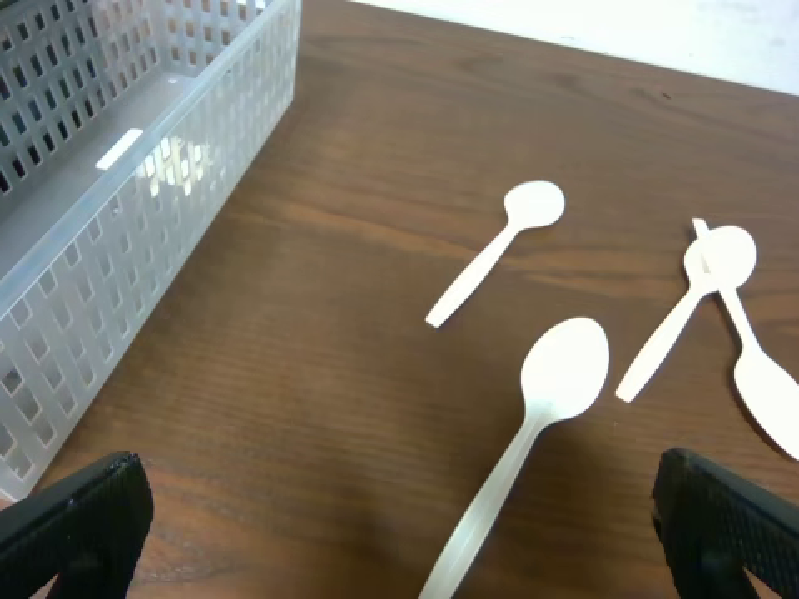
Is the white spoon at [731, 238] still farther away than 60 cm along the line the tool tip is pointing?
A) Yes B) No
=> B
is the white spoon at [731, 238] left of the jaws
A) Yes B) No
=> B
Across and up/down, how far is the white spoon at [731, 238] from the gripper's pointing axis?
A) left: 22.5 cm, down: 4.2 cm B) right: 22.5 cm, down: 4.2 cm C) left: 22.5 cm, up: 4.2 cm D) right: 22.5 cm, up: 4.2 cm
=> B
